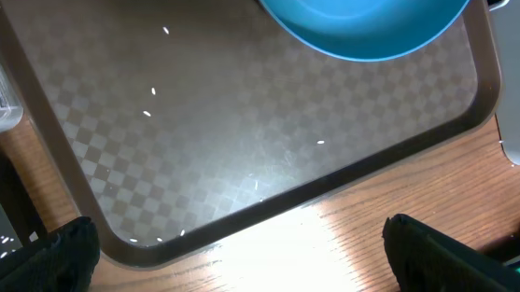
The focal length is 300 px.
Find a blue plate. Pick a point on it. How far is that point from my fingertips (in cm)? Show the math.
Where the fingertips would meet: pixel (236, 231), depth ≈ 9.5 cm
Blue plate: pixel (366, 7), depth ≈ 27.6 cm
Forward = object depth - fingertip depth = 27.6 - 9.5 = 18.1 cm
Right of the fingertips ≈ 11.7 cm
Down from the fingertips ≈ -14.1 cm
Distance = sqrt(forward^2 + right^2 + down^2) = sqrt(18.1^2 + 11.7^2 + (-14.1)^2) = 25.8 cm
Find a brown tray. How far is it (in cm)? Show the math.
Location: (190, 160)
Edges: (28, 111), (492, 111)
Span in the image = 492 - 28 = 464 px
Actual span ≈ 42.3 cm
Distance from the camera = focal length * actual span / span in the image = 300 * 42.3 / 464 = 27.3 cm
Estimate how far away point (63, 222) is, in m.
0.268
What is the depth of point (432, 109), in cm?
29.7
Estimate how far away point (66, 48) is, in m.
0.250
